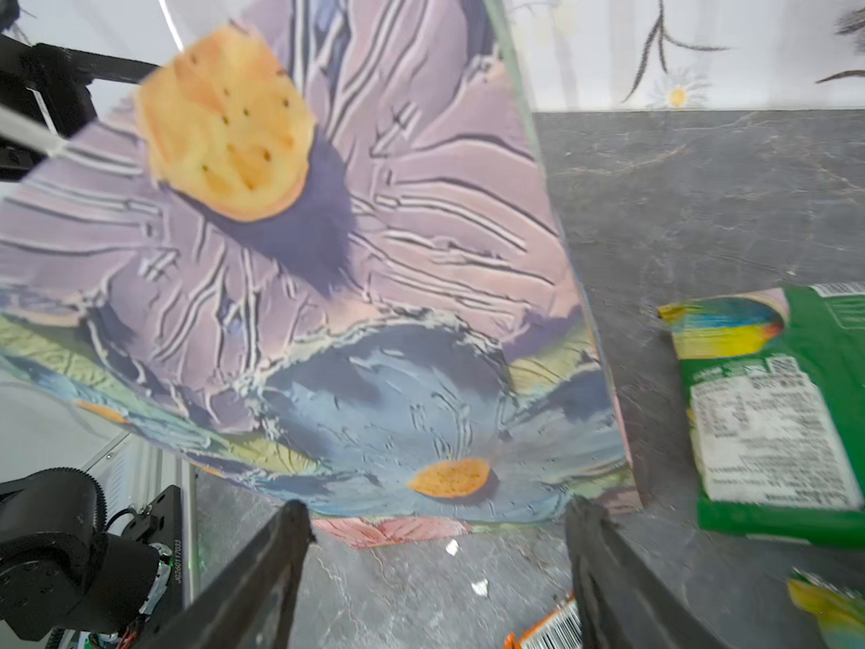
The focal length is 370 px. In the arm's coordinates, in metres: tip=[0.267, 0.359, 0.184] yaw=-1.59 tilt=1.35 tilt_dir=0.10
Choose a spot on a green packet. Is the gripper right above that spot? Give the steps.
Green packet: at (810, 366)
Where the gripper would land: (575, 642)
Gap right in the image ≈ 0.160 m
Gap up in the image ≈ 0.091 m
Image right, in the arm's axes = (cos(yaw), sin(yaw)) = (cos(-1.59), sin(-1.59)) = (-0.019, -1.000)
Image up, in the arm's axes = (-sin(yaw), cos(yaw)) = (1.000, -0.019)
Move = gap right * image right + gap up * image up = 0.160 * (-0.019, -1.000) + 0.091 * (1.000, -0.019) = (0.088, -0.162) m
Goal = tip + move = (0.267, 0.359) + (0.088, -0.162) = (0.355, 0.197) m
Distance to move = sqrt(0.088^2 + (-0.162)^2) = 0.184 m
Lined up (within 0.02 m)? 0.184 >= 0.02, so no
